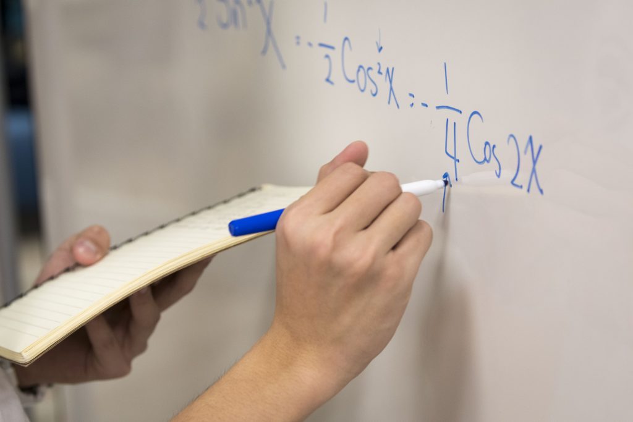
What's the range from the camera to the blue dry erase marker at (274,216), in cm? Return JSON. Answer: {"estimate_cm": 53.6}
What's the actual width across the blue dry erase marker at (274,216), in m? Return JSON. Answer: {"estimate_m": 0.010}
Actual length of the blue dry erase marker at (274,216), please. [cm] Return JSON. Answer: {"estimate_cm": 12.3}
